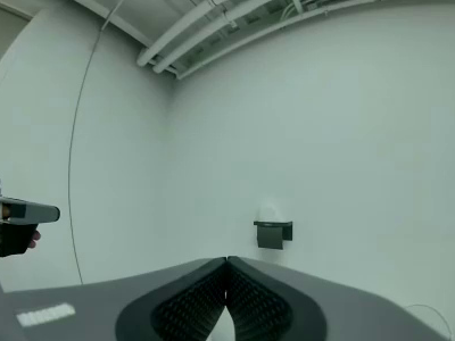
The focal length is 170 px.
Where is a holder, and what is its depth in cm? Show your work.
Pixel: (273, 233)
Edge pixels: (255, 234), (292, 236)
Size in the image = sqrt((292 - 255)**2 + (236 - 234)**2) = 37 px
Actual size ~ 21.9 cm
Depth = focal length * actual size / size in the image = 170 * 21.9 / 37 = 100.6 cm
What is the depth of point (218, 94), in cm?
153.6
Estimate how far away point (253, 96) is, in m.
1.312
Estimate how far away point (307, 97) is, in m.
1.050
